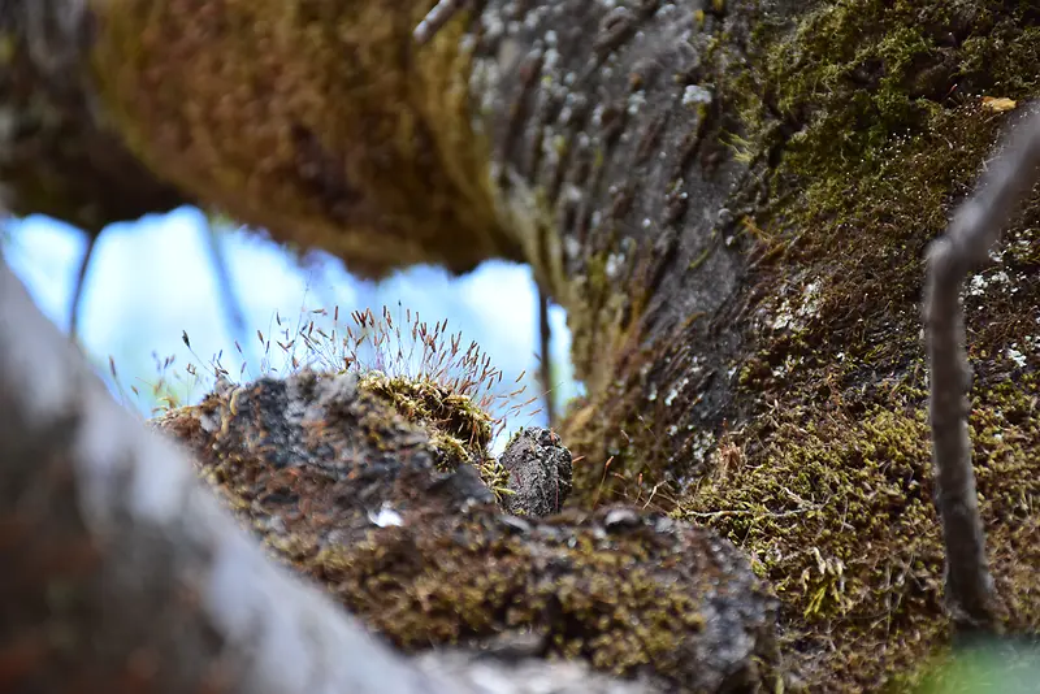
The longest measurement of the moss clump located at column 445, row 424 is around 4 cm.
